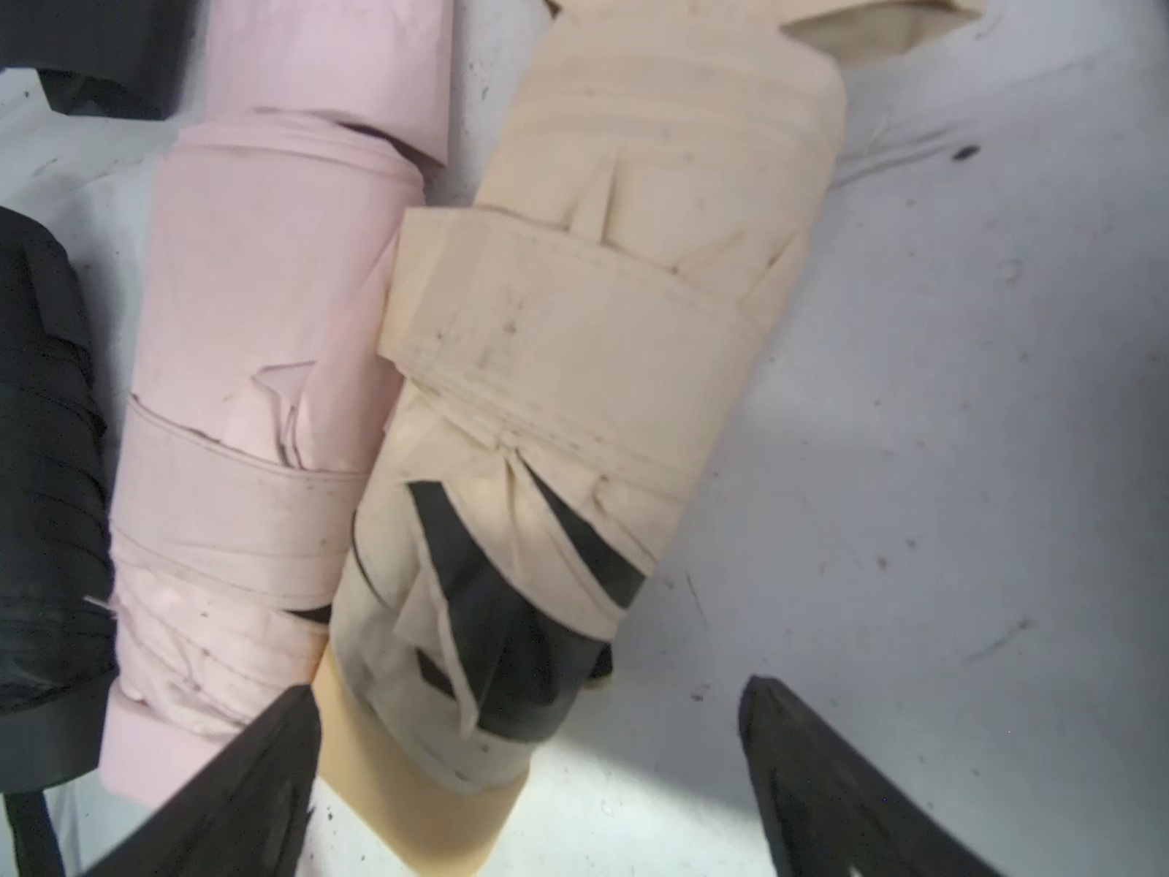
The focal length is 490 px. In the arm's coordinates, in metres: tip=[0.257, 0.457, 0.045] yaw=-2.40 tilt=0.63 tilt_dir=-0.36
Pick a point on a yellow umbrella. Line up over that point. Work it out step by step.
Yellow umbrella: at (595, 340)
Where the gripper would land: (530, 714)
Error right in the image ≈ 0.017 m
Error up in the image ≈ 0.063 m
Image right, in the arm's axes = (cos(yaw), sin(yaw)) = (cos(-2.40), sin(-2.40)) = (-0.737, -0.675)
Image up, in the arm's axes = (-sin(yaw), cos(yaw)) = (0.675, -0.737)
Move = error right × image right + error up × image up = 0.017 × (-0.737, -0.675) + 0.063 × (0.675, -0.737) = (0.030, -0.058) m
New position = tip + move = (0.257, 0.457) + (0.030, -0.058) = (0.287, 0.399) m
Distance to move = √(0.030² + (-0.058)²) = 0.065 m
Lined up before the move (within 0.02 m)? 0.065 ≥ 0.02, so no
